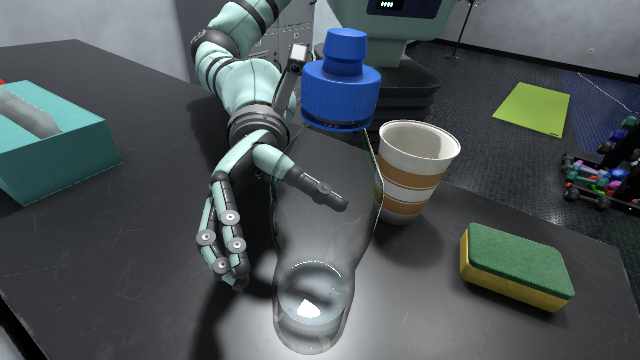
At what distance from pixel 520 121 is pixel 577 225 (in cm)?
154.1

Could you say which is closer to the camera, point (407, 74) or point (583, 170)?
point (407, 74)

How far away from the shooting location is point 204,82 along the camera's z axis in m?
0.44

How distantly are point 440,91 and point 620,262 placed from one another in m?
3.41

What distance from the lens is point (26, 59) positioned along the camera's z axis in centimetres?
71.2

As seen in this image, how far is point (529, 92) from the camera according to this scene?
3.63 m

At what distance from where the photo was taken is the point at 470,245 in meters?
0.30

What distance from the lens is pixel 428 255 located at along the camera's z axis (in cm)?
32.7

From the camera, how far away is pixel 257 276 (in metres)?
0.29

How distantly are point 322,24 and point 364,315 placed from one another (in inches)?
110.53

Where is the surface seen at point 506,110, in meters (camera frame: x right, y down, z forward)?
(2.022, -0.754, 3.033)

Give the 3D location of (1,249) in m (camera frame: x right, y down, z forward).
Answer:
(-0.324, 0.071, 0.284)

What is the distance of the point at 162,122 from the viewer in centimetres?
51.9

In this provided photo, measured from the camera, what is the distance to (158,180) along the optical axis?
389 mm

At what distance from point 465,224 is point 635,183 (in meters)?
2.21

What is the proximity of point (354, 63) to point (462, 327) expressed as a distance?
26.7 cm

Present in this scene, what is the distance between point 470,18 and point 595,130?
11.621 ft

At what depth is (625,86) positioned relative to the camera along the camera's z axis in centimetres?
435.0

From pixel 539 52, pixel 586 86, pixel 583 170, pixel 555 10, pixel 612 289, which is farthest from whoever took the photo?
pixel 539 52

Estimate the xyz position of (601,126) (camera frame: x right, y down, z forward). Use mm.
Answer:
(2945, -560, 2927)

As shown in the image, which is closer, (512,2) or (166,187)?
(166,187)

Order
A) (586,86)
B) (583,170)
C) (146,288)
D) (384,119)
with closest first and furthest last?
(146,288) < (384,119) < (583,170) < (586,86)
